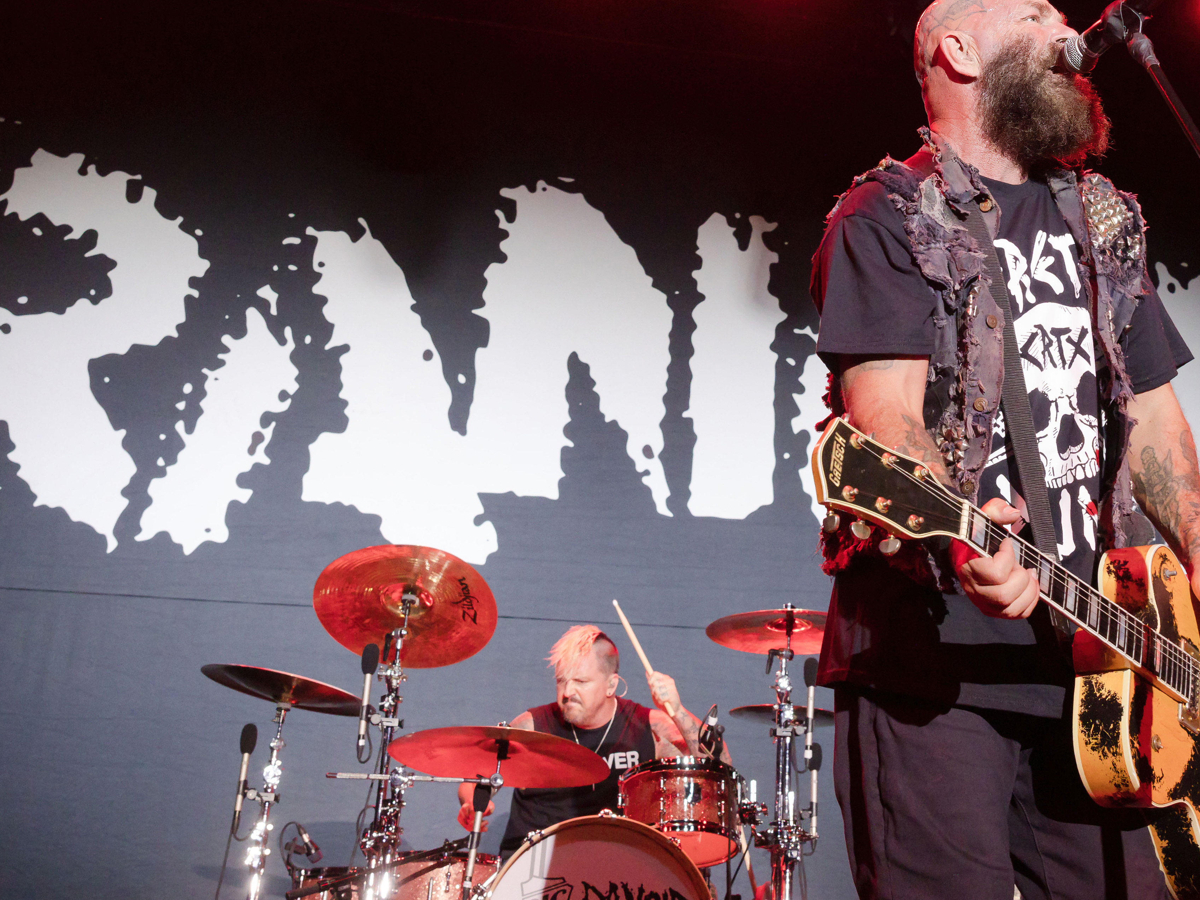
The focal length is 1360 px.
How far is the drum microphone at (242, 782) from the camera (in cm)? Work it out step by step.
Edge pixels: (250, 723), (236, 837)
Actual size parallel to the image plane ≈ 42.4 cm
Size in pixels = sqrt((250 - 236)^2 + (837 - 723)^2) = 115 px
Distance from the camera = focal length * actual size / size in pixels = 1360 * 42.4 / 115 = 501.4 cm
